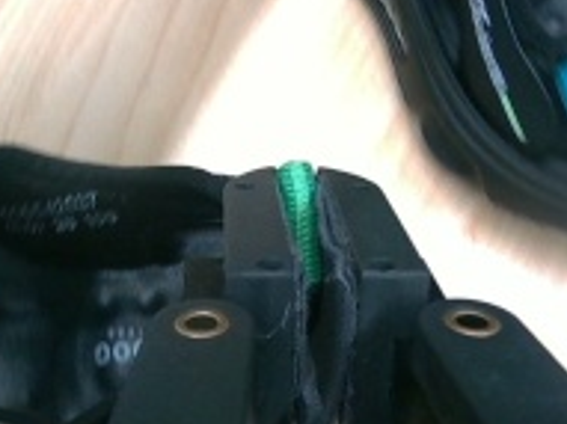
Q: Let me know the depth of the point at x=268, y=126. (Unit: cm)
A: 20.7 centimeters
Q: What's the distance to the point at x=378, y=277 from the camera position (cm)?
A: 8.6 centimeters
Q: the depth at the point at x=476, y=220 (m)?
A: 0.205 meters
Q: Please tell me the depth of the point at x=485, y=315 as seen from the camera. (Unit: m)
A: 0.081 meters
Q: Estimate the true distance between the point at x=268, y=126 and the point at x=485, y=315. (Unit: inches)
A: 5.3 inches
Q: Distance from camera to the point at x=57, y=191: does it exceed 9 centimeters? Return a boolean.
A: true
